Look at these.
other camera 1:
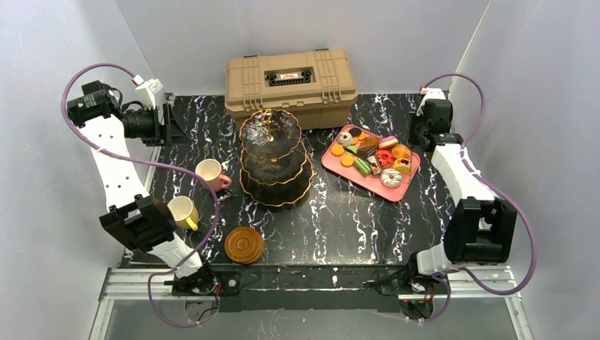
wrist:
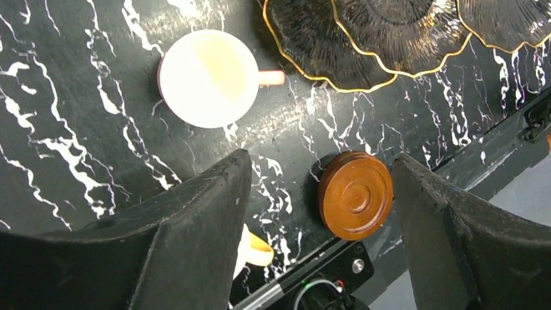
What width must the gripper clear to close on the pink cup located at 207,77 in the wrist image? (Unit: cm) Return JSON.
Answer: {"answer_cm": 8}
